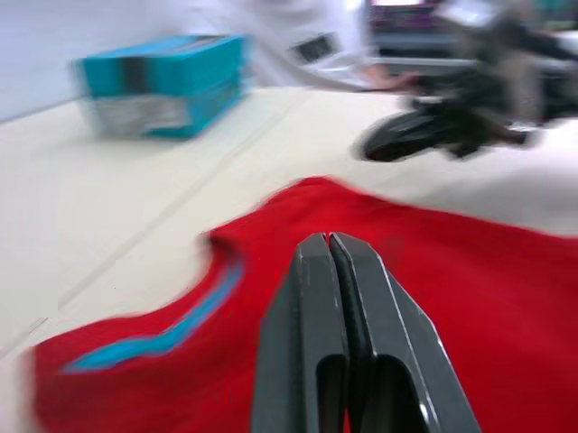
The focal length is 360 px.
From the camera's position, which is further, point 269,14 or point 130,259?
point 269,14

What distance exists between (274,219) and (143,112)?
28.5cm

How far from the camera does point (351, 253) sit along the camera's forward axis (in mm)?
78

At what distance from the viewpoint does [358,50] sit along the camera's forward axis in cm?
90.0

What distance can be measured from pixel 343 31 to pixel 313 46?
0.105 m

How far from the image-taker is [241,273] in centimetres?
21.2

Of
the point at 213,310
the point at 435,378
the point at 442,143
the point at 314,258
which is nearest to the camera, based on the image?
the point at 435,378

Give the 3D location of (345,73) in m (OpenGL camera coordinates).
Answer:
(0.138, 0.345, -0.860)

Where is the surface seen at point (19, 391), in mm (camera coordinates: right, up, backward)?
(-123, -81, -161)

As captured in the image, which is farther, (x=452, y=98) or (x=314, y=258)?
(x=452, y=98)

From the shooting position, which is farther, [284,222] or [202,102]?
[202,102]

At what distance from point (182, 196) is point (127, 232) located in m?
0.065

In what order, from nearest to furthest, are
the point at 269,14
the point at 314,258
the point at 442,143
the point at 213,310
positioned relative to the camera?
the point at 314,258, the point at 213,310, the point at 442,143, the point at 269,14

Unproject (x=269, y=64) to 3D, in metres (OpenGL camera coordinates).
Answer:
(-0.042, 0.334, -0.783)

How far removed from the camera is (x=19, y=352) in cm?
18.5

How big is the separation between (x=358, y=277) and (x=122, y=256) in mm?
228

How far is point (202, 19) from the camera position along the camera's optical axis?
81.3 centimetres

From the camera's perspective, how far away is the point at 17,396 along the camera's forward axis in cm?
16.0

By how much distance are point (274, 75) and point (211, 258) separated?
2.129 ft

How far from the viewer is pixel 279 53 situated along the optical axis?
793 millimetres

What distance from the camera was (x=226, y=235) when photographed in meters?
0.246

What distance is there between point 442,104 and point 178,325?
0.230 m

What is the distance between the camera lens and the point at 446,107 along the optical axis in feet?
0.838
